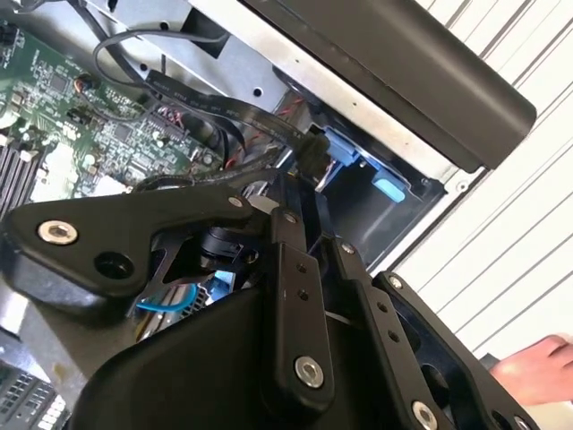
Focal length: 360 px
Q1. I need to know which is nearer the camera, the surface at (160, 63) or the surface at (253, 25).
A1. the surface at (253, 25)

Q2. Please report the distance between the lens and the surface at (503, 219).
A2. about 13.4 inches

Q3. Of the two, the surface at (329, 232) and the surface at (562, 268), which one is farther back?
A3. the surface at (562, 268)

